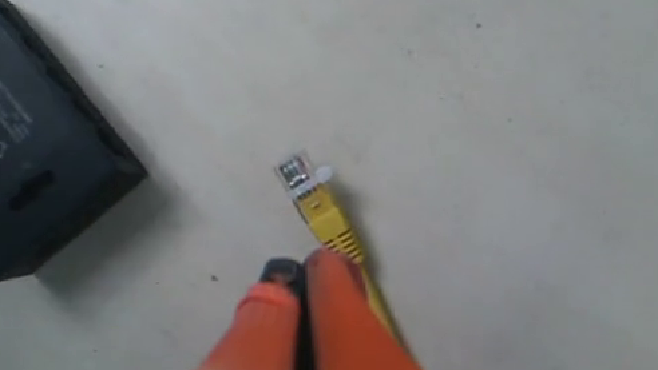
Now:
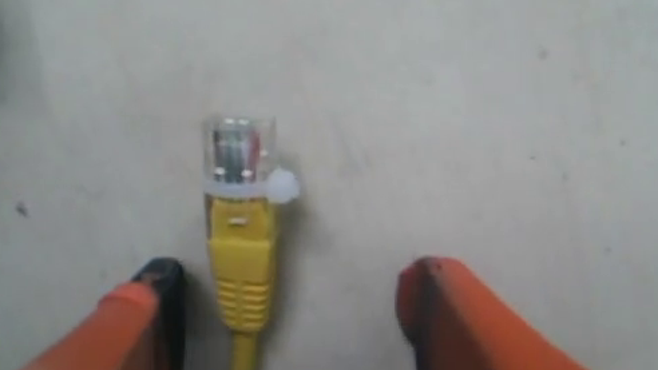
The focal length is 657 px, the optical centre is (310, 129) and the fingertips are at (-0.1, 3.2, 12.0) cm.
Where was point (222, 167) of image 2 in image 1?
[291, 181]
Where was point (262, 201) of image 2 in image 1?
[319, 186]
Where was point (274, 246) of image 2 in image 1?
[343, 213]
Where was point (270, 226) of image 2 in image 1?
[332, 199]
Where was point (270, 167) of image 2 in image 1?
[314, 168]
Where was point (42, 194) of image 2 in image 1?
[220, 264]
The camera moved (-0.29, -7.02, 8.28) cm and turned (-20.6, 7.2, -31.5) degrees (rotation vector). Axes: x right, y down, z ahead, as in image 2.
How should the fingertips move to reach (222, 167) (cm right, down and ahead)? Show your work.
Same point in image 1: (291, 181)
Lens distortion: small
Corrected for the turn = (291, 181) rotated by (20.6, -7.2, 31.5) degrees = (249, -91)
Parallax in y = -91 - 167 = -258 px
Pixels from centre = -91 - 129 = -220 px
Depth = (focal length * move down - pixels from centre * move ahead) / parallax = (657 * (-7.02) - (-220) * 8.28) / (-258) = (-4612.14 - (-1821.6)) / (-258) = -2790.54 / (-258) = 10.8 cm
Right of the camera = (x - centre x) * depth / focal length = (222 - 310) * 10.8 / 657 = -1.4 cm
Down from the camera = (y - centre y) * depth / focal length = (167 - 129) * 10.8 / 657 = 0.6 cm
Offset = (right, down, depth) - fingertips = (-1.4, 0.6, 10.8) - (-0.1, 3.2, 12.0) = (-1.3, -2.6, -1.2) cm
Between the fingers? no
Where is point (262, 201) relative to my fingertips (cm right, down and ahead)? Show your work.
Same point in image 1: (319, 186)
Lens distortion: small
Corrected for the turn = (319, 186) rotated by (20.6, -7.2, 31.5) degrees = (272, -70)
Parallax in y = -70 - 201 = -271 px
Pixels from centre = -70 - 129 = -199 px
Depth = (focal length * move down - pixels from centre * move ahead) / parallax = (657 * (-7.02) - (-199) * 8.28) / (-271) = (-4612.14 - (-1647.72)) / (-271) = -2964.42 / (-271) = 10.9 cm
Right of the camera = (x - centre x) * depth / focal length = (262 - 310) * 10.9 / 657 = -0.8 cm
Down from the camera = (y - centre y) * depth / focal length = (201 - 129) * 10.9 / 657 = 1.2 cm
Offset = (right, down, depth) - fingertips = (-0.8, 1.2, 10.9) - (-0.1, 3.2, 12.0) = (-0.7, -2.0, -1.1) cm
Between the fingers? no
